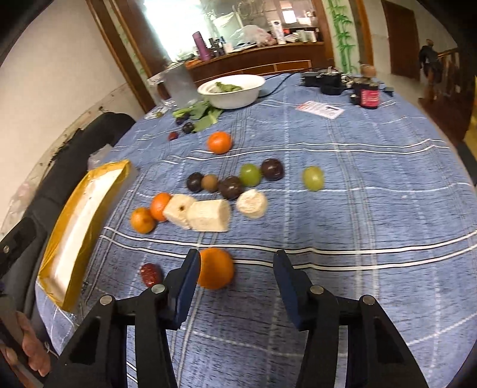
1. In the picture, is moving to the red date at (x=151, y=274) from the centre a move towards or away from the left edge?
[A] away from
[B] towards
[B]
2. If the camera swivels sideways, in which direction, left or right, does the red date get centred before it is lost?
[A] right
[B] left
[B]
